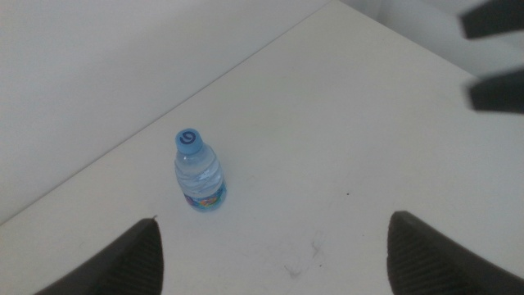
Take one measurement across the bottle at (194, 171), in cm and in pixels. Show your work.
True span ≈ 6.0 cm
Edges: (176, 179), (218, 161)
Apparent span = √((218 - 176)² + (179 - 161)²) = 46 px
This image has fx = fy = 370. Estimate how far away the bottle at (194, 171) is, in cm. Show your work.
Distance from the camera = focal length · true span / apparent span = 370 · 6.0 / 46 = 48.3 cm
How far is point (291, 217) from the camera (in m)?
0.57
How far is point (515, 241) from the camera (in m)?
0.53
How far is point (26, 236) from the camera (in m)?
0.58
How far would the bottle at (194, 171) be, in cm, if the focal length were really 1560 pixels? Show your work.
Distance from the camera = focal length · true span / apparent span = 1560 · 6.0 / 46 = 203.5 cm
